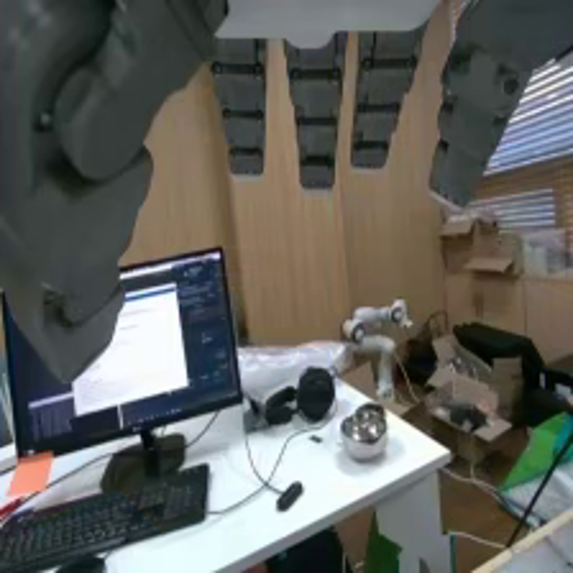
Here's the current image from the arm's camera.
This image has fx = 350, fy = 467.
1. To back away from the monitor, should the gripper move toward the left or right side of the image? Answer in JSON.
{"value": "right"}
2. To slide the monitor toward the centre of the photo, which side of it should I push, left or right? Answer in JSON.
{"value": "left"}
